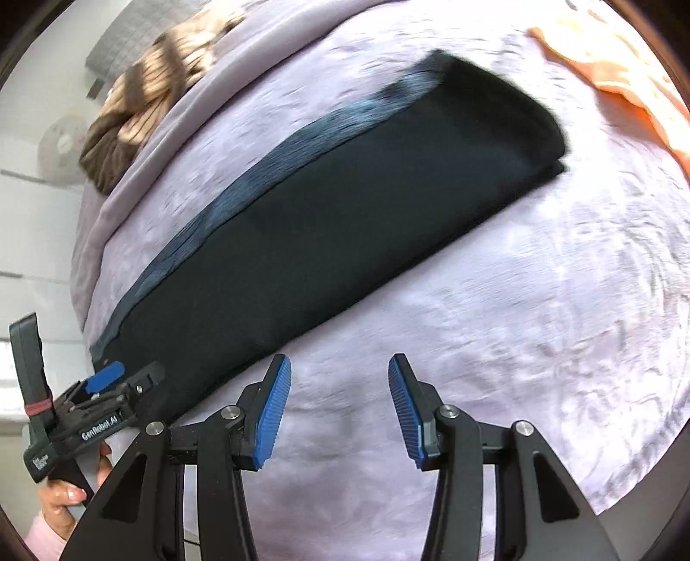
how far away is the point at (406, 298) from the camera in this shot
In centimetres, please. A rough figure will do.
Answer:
about 18 cm
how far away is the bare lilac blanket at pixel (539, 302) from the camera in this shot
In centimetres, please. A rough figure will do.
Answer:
about 14 cm
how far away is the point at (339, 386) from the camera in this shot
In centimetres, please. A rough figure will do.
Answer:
about 19 cm
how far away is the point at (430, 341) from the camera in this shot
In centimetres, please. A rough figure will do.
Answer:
about 17 cm
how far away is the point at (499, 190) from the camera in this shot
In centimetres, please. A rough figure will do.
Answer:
about 15 cm
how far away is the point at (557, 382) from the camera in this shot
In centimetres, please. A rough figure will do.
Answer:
about 12 cm
